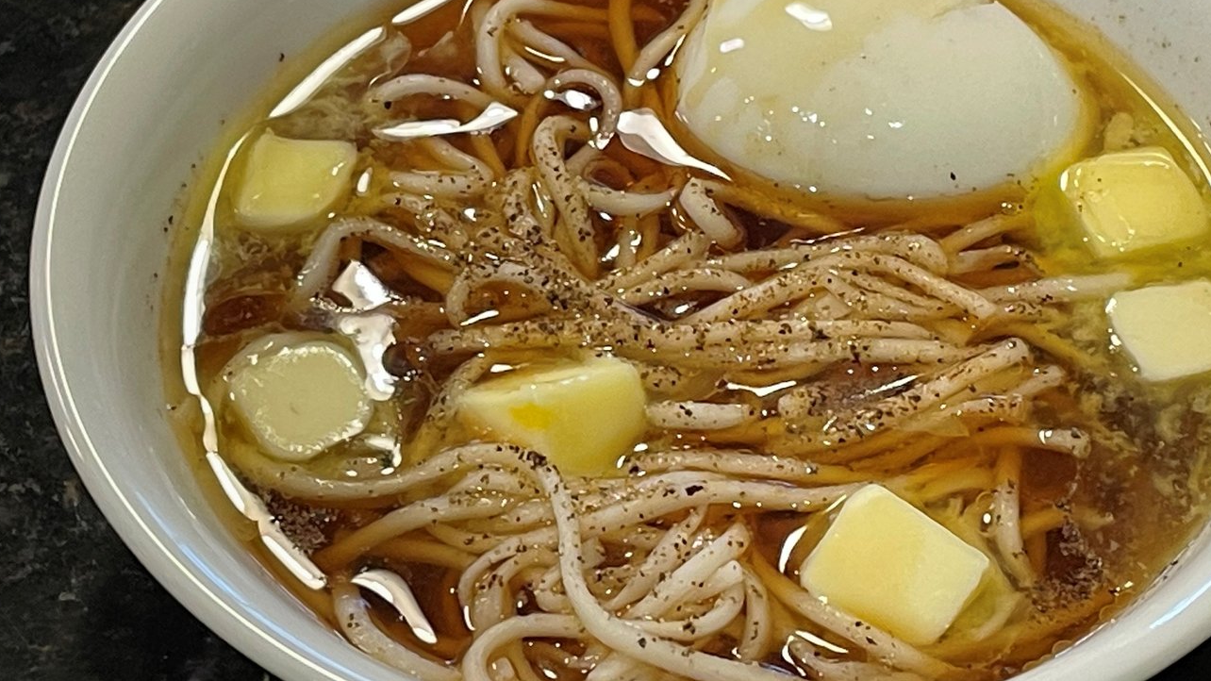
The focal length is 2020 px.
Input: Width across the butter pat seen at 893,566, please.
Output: 2.1 centimetres
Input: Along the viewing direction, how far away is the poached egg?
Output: 30.3 centimetres
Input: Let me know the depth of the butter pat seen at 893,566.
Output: 26.6 centimetres
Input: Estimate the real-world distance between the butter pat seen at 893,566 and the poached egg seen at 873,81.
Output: 7.7 centimetres
